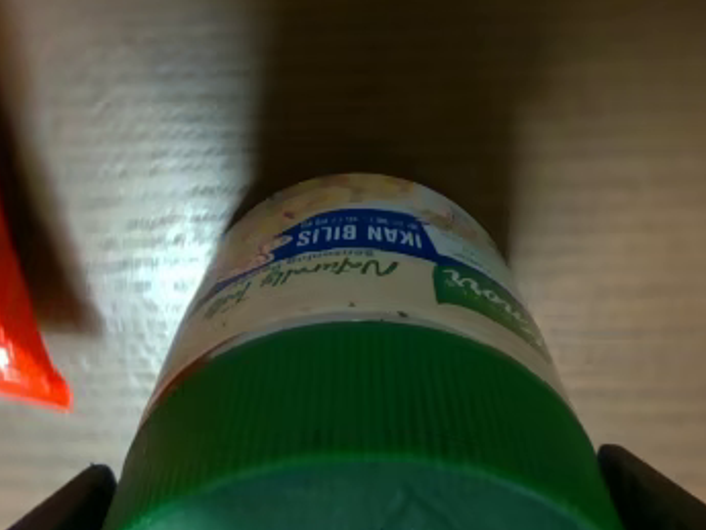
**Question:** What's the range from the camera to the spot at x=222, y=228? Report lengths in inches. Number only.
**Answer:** 5.6

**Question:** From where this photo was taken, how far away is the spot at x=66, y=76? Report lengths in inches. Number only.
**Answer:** 5.0

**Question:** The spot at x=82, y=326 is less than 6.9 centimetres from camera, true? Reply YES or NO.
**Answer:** NO

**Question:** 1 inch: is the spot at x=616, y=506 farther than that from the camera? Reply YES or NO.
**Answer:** YES

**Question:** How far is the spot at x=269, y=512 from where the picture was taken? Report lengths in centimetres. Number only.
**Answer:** 6.4

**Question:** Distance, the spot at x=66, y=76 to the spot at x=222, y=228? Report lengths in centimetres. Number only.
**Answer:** 4.2

